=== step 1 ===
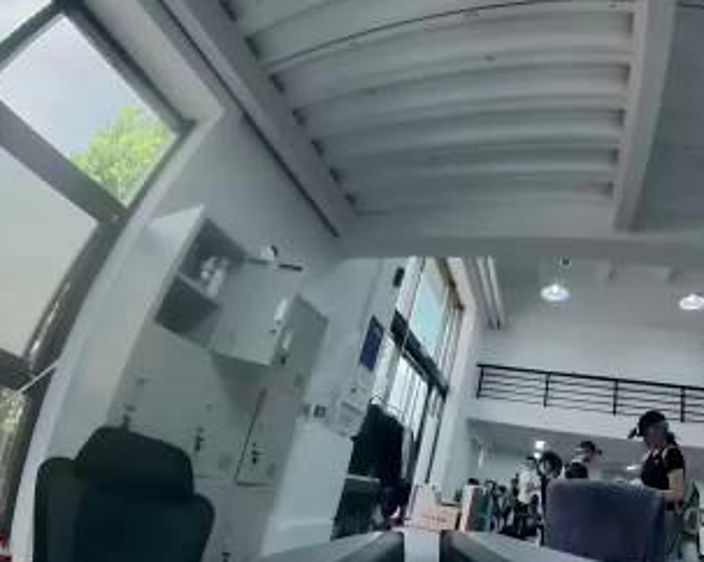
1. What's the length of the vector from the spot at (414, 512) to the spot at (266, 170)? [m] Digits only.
5.11
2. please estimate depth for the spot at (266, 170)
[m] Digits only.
2.26
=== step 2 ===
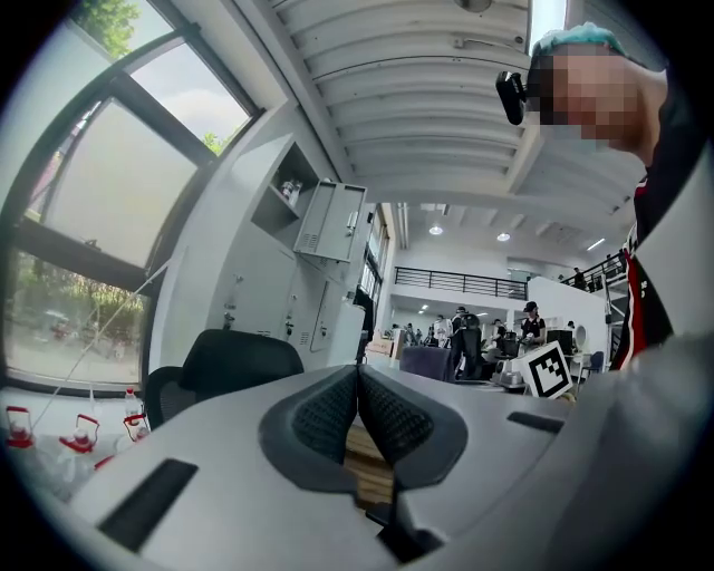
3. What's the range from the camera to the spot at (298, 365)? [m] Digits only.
0.50
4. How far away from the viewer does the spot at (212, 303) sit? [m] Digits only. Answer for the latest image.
0.40
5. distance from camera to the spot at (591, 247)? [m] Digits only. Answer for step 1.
1.94
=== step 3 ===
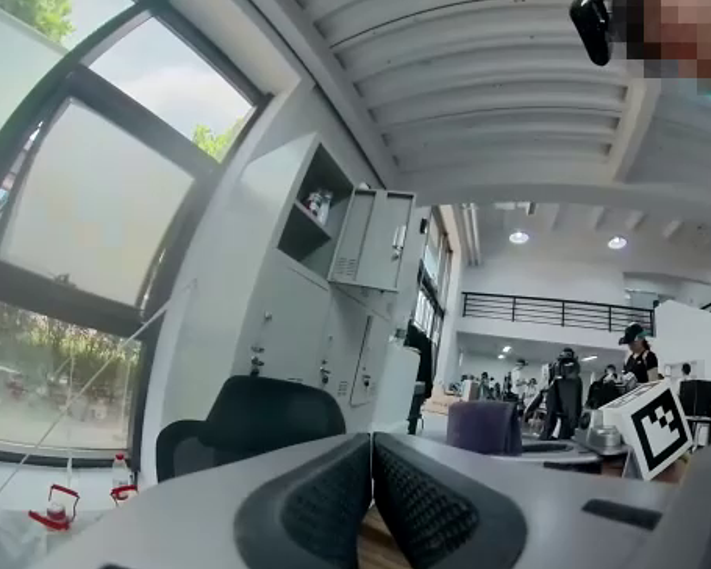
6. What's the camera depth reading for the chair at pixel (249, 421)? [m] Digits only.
0.47
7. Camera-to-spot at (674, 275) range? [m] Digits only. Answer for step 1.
4.94
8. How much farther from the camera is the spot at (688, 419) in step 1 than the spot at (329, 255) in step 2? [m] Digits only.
3.45
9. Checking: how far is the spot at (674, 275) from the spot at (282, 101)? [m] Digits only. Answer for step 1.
6.93
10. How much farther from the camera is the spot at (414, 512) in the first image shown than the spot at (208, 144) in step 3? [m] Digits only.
3.49
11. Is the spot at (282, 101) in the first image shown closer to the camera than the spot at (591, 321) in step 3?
yep
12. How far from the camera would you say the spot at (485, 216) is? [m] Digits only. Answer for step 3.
5.79
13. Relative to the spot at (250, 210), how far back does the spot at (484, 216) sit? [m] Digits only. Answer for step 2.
4.58
